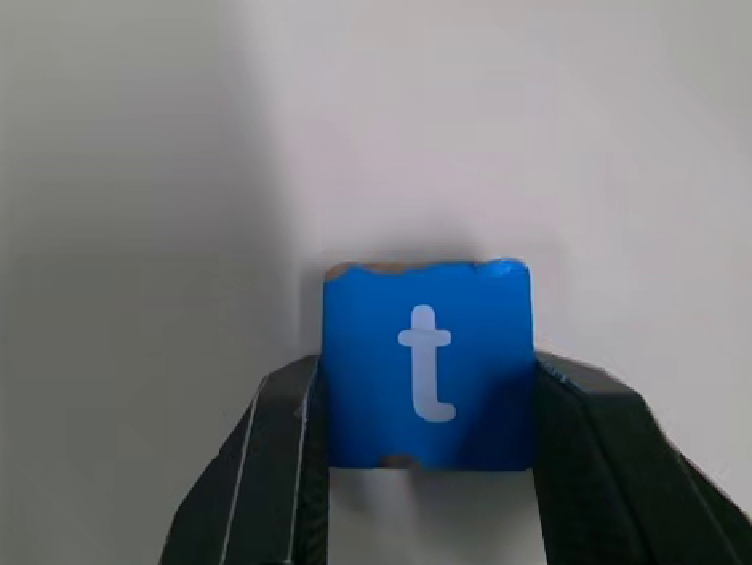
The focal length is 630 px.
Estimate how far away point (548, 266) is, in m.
0.106
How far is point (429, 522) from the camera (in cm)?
9.7
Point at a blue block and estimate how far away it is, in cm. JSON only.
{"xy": [426, 346], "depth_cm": 9.5}
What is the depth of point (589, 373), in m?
0.085
